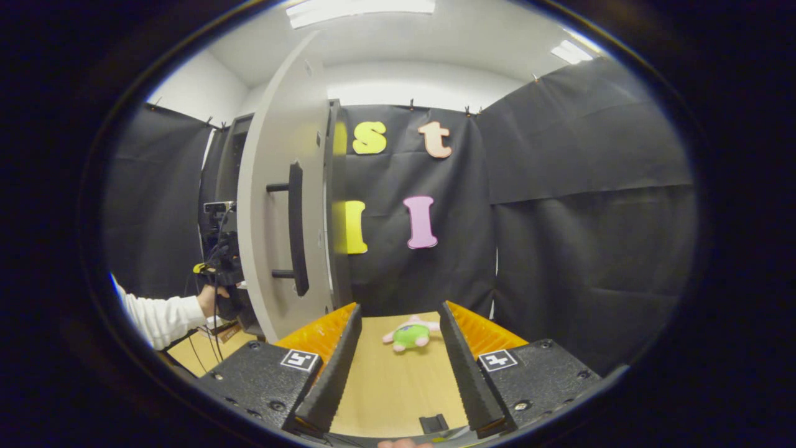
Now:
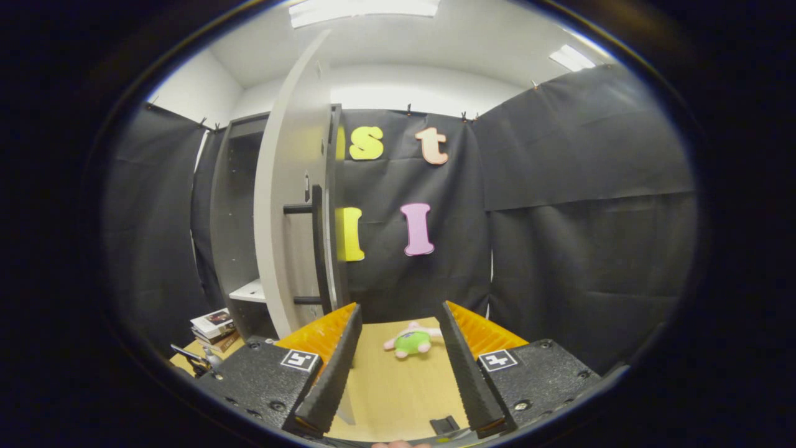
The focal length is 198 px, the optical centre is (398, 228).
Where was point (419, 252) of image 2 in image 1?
[422, 245]
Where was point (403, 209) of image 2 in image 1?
[406, 202]
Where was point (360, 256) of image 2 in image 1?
[363, 249]
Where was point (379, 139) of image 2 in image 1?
[382, 134]
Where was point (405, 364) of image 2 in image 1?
[403, 359]
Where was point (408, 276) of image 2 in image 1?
[411, 270]
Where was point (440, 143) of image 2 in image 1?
[443, 137]
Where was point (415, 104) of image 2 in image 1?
[418, 99]
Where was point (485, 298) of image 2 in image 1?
[490, 293]
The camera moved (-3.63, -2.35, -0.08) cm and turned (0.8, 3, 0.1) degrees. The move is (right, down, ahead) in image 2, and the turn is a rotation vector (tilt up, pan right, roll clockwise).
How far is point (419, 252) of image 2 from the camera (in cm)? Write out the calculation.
In image 1: (422, 245)
Lens distortion: small
Without the rotation = (422, 245) rotated by (-0.8, -3, -0.1) degrees = (412, 248)
Parallax in x = 412 − 419 = -7 px, too small to triangulate
Estimated depth ≈ 100.5 cm
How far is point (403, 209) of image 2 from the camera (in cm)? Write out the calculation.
In image 1: (406, 202)
Lens distortion: small
Without the rotation = (406, 202) rotated by (-0.8, -3, -0.1) degrees = (396, 205)
Parallax in x = 396 − 403 = -7 px, too small to triangulate
Estimated depth ≈ 101.1 cm
